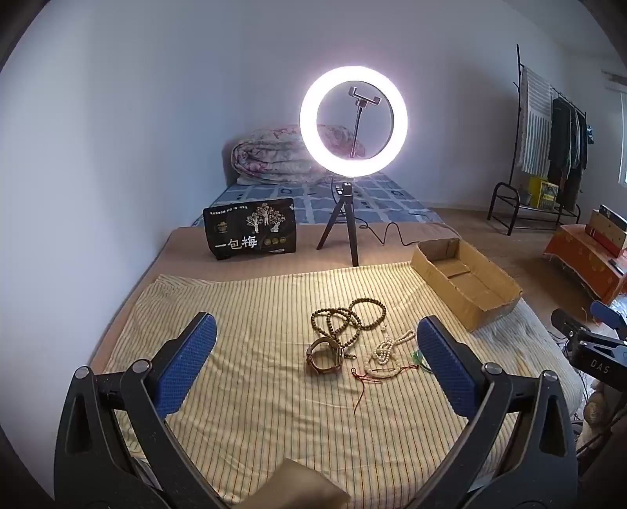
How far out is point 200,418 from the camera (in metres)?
0.249

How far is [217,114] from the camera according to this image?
1.010 metres

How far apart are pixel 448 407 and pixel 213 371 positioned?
1.198ft

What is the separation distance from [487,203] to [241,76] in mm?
2440

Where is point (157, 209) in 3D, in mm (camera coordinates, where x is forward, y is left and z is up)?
(602, 464, 112)

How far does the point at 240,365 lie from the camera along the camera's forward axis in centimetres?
33.8

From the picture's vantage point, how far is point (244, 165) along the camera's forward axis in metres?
1.225

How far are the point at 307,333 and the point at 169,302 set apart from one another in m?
0.305

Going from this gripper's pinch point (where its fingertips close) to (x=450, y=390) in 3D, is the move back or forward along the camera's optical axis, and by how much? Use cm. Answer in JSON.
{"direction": "back", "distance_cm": 6.1}

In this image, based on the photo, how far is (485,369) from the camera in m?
0.061

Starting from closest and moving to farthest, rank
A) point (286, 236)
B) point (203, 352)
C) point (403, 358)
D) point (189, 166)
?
point (203, 352) < point (403, 358) < point (286, 236) < point (189, 166)

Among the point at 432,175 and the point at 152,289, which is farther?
the point at 432,175

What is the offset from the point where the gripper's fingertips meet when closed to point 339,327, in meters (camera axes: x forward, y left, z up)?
(0.278, -0.046, -0.107)

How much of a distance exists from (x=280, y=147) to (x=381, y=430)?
1.274 m

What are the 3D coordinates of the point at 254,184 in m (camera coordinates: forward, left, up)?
(1.298, 0.336, 0.353)

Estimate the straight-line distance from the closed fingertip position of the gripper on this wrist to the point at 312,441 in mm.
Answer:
239

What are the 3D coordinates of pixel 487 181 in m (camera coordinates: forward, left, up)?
(1.840, -1.678, 0.632)

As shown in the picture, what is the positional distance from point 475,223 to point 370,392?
6.339 feet

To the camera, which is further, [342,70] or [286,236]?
[286,236]

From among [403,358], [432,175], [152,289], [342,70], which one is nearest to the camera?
[403,358]

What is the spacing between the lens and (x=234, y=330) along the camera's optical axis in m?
0.400

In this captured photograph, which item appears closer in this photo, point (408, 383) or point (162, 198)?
point (408, 383)

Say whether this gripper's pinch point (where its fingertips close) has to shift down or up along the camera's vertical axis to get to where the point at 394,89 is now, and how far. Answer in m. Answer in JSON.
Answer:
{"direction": "up", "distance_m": 0.394}

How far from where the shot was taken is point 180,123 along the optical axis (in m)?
0.665

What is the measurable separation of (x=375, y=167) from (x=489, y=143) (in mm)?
2011

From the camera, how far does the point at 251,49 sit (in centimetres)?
125.8

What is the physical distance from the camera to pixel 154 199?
0.581m
